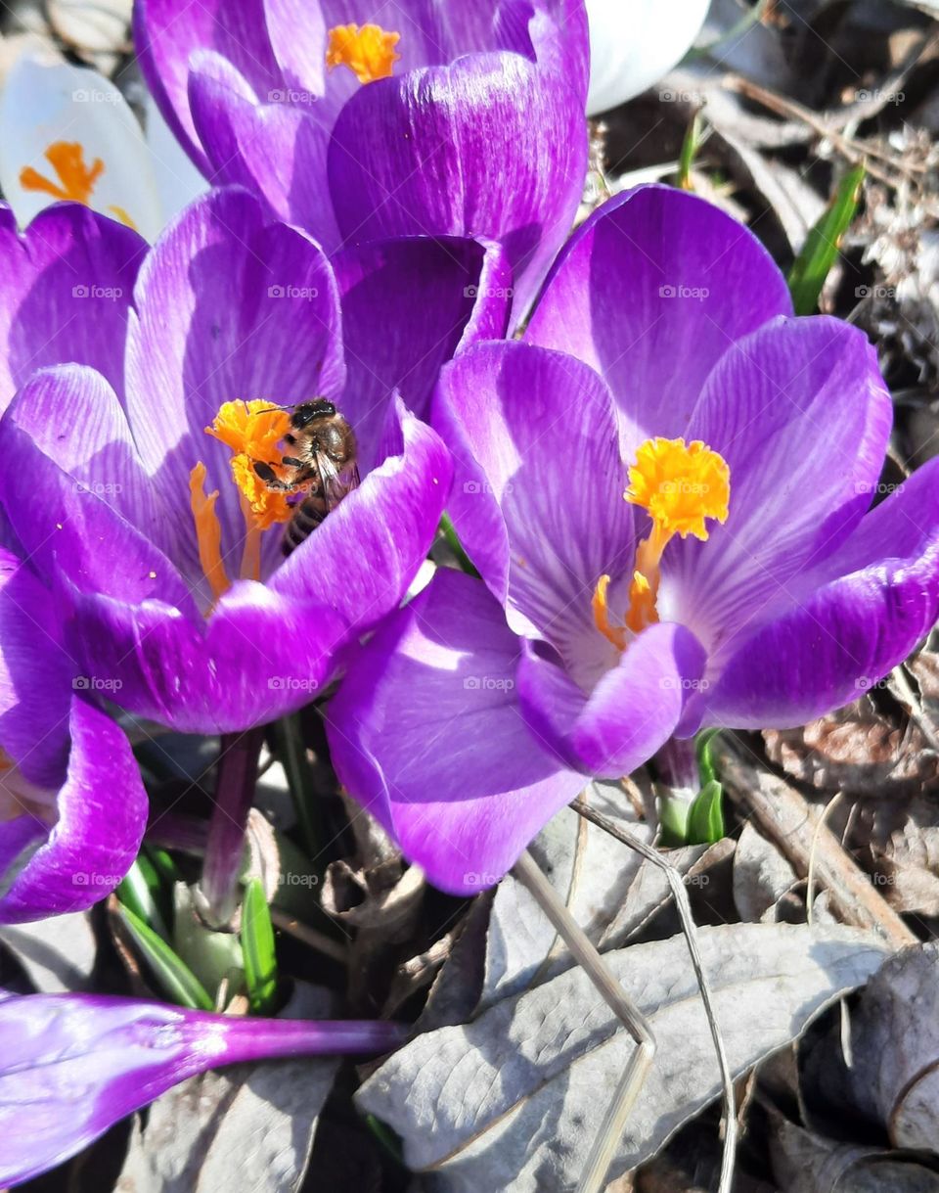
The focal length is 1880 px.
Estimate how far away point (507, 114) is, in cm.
14.2
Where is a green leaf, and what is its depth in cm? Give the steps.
Pixel: (825, 244)
Endpoints: (796, 314), (862, 163)
Apparent span = √((862 - 796)² + (314 - 163)²) = 165 px
Real span ≈ 1.5 cm
Distance from the camera = focal length · real span / apparent span = 1880 · 1.5 / 165 = 17.1 cm
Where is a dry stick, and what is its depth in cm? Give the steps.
Pixel: (802, 839)
Endpoints: (714, 746), (905, 943)
Apparent span = √((905 - 714)² + (943 - 746)²) = 274 px
Real span ≈ 2.3 cm
Distance from the camera = focal length · real span / apparent span = 1880 · 2.3 / 274 = 15.8 cm
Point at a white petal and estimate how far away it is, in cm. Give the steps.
Pixel: (170, 164)
Endpoints: (147, 93), (185, 206)
Apparent span = √((185 - 147)² + (206 - 93)²) = 119 px
Real span ≈ 1.2 cm
Distance from the camera = focal length · real span / apparent span = 1880 · 1.2 / 119 = 19.0 cm
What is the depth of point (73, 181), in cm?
17.1
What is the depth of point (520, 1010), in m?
0.15
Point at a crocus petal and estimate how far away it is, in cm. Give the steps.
Pixel: (224, 346)
Endpoints: (178, 561), (256, 203)
Apparent span = √((256 - 178)² + (561 - 203)²) = 366 px
Real span ≈ 2.9 cm
Distance from the camera = focal length · real span / apparent span = 1880 · 2.9 / 366 = 14.9 cm
